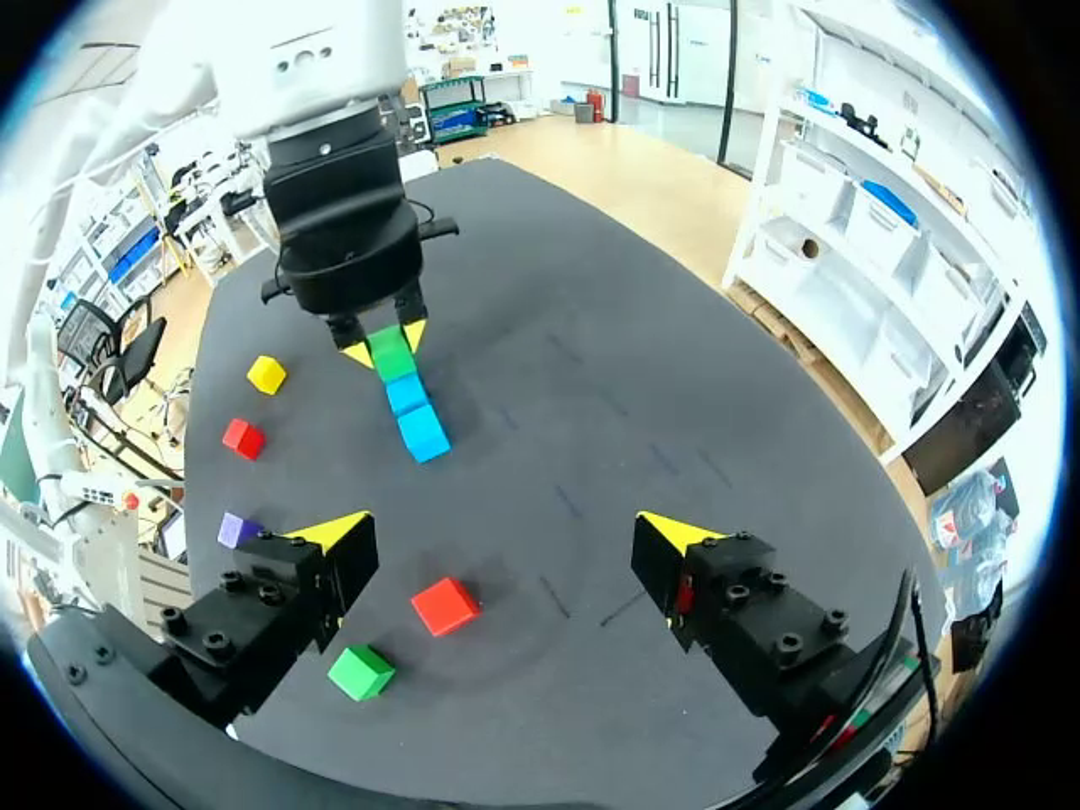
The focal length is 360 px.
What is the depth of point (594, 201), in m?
2.00
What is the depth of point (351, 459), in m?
0.29
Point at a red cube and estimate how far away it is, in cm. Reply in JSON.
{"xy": [444, 606], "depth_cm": 19.0}
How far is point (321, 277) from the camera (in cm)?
12.6
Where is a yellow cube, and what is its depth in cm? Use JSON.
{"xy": [267, 372], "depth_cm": 32.5}
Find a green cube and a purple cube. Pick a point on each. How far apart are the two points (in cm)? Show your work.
Green cube: at (392, 355), depth ≈ 26.9 cm
Purple cube: at (238, 530), depth ≈ 21.8 cm
Difference in the image plane ≈ 20.2 cm
Depth difference = 26.9 − 21.8 = 5.1 cm
Straight-line distance = √(difference in the image plane² + depth difference²) = √(20.2² + 5.1²) = 20.8 cm
